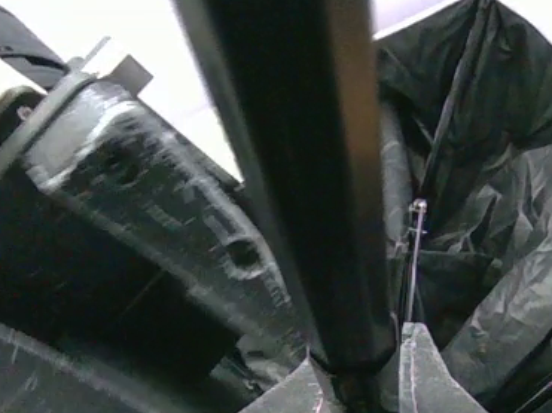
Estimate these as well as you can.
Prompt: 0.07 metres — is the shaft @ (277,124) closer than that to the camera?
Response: yes

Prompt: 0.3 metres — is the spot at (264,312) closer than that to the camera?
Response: yes

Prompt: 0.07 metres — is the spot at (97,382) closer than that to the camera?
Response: no

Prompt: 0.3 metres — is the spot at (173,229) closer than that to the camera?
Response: yes

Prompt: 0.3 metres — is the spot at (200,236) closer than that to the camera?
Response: yes

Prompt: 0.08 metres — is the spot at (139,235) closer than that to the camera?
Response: no

